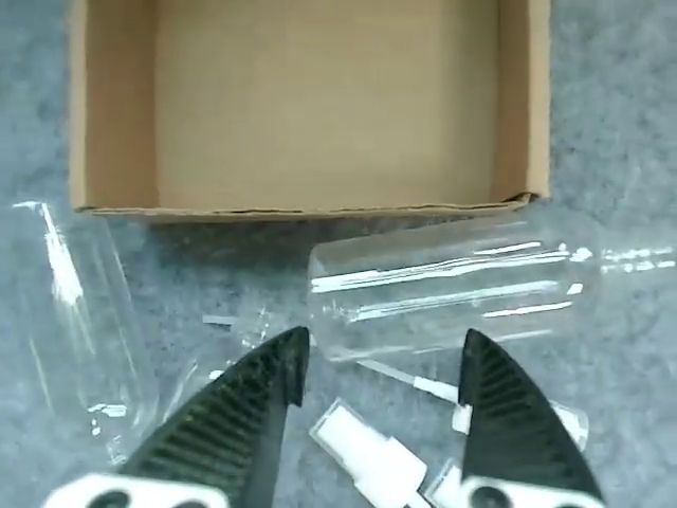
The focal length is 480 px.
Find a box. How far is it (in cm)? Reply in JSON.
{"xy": [317, 94], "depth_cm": 19.4}
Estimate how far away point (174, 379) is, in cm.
20.3
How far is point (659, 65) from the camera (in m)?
0.17
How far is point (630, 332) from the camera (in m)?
0.17
